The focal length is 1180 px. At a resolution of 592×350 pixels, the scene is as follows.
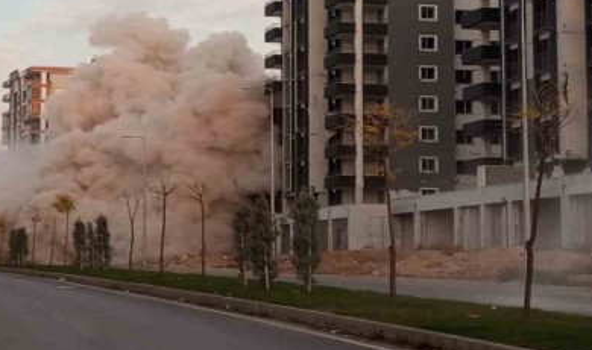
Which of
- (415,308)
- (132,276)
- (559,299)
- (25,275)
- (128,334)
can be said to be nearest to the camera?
(128,334)

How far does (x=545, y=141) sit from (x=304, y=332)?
5103 millimetres

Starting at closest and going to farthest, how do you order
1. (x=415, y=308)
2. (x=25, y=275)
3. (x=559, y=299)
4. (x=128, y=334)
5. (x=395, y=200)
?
(x=128, y=334), (x=415, y=308), (x=559, y=299), (x=25, y=275), (x=395, y=200)

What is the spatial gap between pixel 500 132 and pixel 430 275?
82.2 feet

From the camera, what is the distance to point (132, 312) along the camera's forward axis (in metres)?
24.8

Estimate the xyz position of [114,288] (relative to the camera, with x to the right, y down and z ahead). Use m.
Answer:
(-6.30, 3.96, 40.63)

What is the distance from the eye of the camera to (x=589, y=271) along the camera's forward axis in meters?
43.9

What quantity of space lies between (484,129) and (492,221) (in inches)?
444

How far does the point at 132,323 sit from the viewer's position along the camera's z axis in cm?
2114

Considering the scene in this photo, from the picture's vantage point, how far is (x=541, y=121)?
65.3ft

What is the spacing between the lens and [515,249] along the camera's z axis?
175 ft

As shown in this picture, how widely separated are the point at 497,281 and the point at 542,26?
26096 millimetres

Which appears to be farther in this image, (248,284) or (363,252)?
(363,252)

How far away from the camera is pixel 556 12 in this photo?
64.9m

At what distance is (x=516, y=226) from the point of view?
61.0 meters

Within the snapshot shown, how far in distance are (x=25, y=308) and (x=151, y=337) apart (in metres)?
9.89

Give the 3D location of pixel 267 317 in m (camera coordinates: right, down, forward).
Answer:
(-0.56, 2.84, 23.49)

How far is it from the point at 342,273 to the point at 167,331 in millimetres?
39221

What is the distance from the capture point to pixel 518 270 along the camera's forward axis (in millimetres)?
45085

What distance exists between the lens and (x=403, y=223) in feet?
255

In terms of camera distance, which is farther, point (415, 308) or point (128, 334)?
point (415, 308)

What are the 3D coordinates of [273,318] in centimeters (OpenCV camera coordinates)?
(-43, 281, 2298)

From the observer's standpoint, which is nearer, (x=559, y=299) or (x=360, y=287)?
(x=559, y=299)
